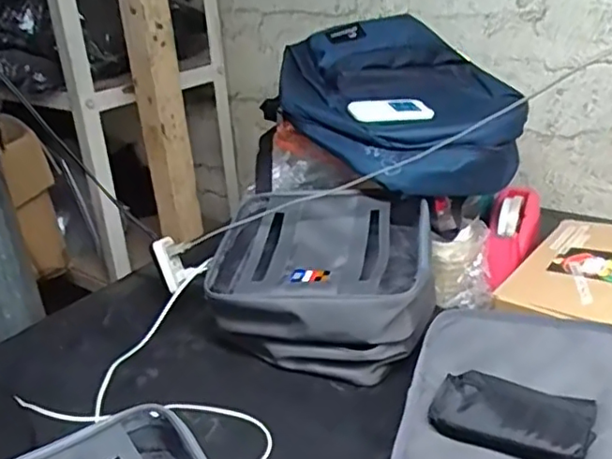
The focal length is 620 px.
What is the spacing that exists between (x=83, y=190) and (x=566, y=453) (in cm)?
142.7

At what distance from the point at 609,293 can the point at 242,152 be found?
1134 millimetres

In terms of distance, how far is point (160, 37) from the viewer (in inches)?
44.95

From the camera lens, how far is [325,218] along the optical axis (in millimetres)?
862

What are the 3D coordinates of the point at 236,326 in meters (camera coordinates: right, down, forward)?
(-0.090, 0.126, 0.800)

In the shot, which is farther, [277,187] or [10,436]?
[277,187]

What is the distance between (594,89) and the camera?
1101 mm

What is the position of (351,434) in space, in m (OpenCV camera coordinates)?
(0.051, 0.228, 0.687)

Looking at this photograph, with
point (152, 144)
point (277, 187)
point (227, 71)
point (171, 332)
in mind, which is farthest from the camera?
point (227, 71)

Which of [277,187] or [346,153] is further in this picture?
[277,187]

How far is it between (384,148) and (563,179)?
53.1cm

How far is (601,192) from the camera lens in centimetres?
116.1

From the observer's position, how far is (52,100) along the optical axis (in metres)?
1.310

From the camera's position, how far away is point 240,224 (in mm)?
864

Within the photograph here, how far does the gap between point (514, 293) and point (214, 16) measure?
41.30 inches

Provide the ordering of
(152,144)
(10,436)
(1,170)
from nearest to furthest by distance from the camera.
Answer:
(10,436), (1,170), (152,144)

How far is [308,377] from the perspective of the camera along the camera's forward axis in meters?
0.771

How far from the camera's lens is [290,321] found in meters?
0.748

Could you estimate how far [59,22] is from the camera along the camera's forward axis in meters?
1.213

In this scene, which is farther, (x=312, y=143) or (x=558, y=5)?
(x=558, y=5)

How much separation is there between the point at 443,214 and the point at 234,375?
1.210 ft

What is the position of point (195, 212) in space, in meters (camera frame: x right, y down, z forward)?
(-0.236, -0.037, 1.319)

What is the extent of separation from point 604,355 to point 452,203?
0.307 metres
